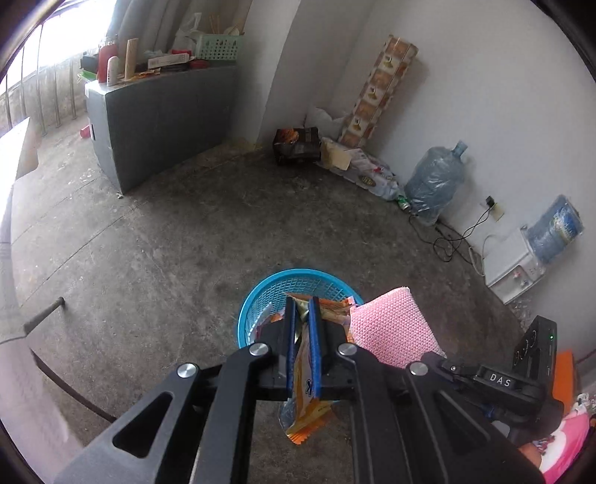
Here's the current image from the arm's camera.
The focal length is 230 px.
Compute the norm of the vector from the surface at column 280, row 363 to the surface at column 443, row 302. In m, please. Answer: 0.986 metres or so.
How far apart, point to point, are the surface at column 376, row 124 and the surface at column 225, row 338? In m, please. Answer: About 1.193 metres apart.
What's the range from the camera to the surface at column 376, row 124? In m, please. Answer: Somewhere near 1.041 metres.
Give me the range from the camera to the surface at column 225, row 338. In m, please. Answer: Depth: 0.518 metres.
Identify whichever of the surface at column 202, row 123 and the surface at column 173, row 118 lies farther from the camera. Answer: It would be the surface at column 202, row 123.
